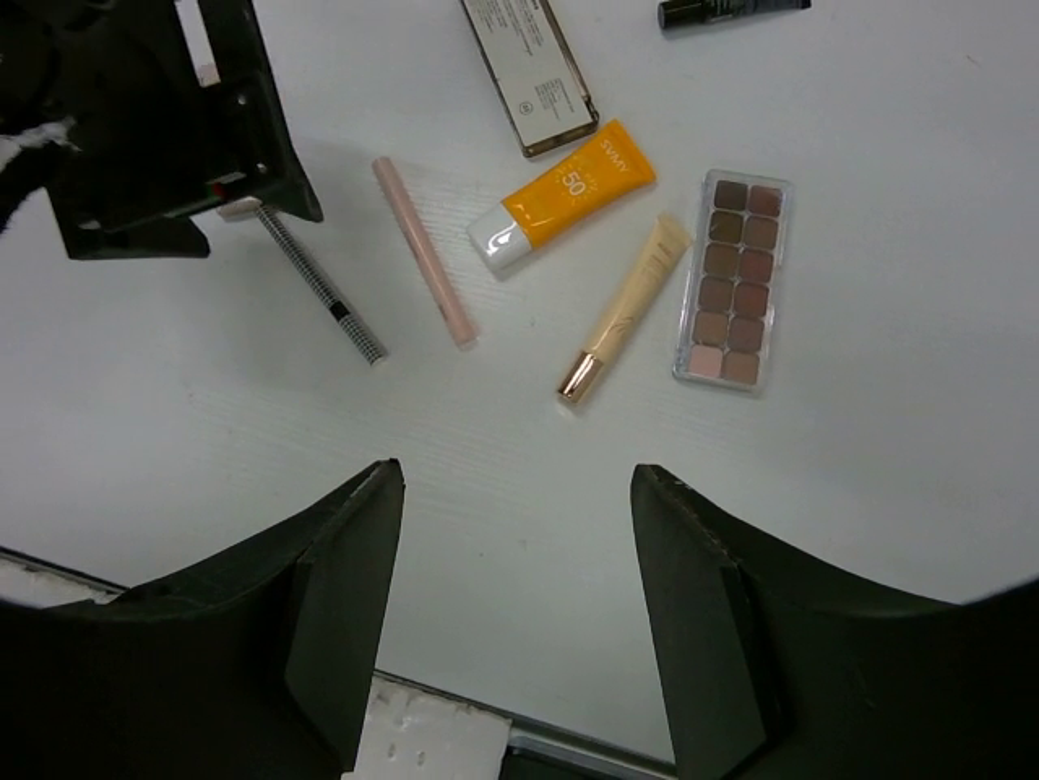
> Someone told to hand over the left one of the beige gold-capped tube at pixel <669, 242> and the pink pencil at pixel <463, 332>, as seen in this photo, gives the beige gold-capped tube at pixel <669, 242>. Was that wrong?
yes
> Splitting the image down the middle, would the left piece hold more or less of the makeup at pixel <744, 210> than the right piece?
less
